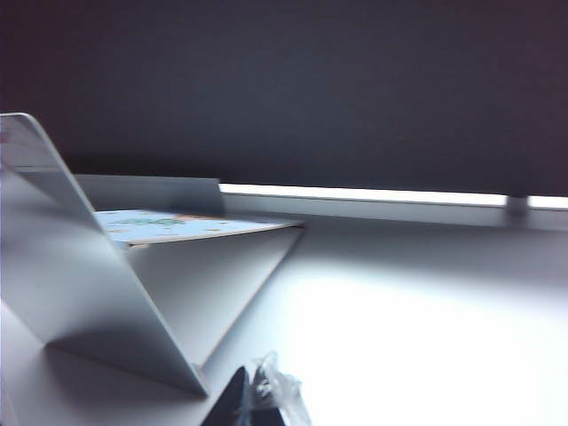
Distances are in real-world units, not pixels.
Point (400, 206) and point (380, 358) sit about 0.201 meters from each other.
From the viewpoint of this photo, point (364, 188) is 0.454 meters away.
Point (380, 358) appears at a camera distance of 0.309 meters.
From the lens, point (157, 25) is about 0.430 meters away.
